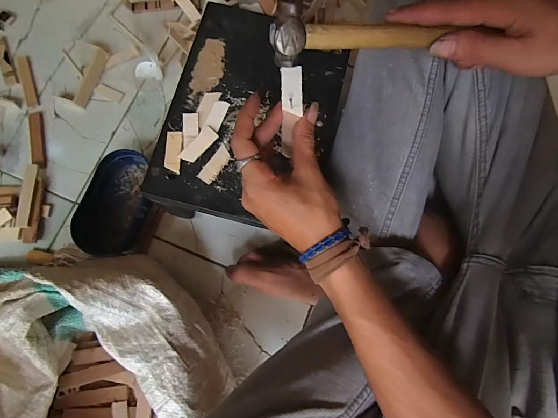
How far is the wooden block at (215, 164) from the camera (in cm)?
39.9
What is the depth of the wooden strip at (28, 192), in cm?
50.6
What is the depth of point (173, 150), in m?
0.401
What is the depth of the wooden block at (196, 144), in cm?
40.0
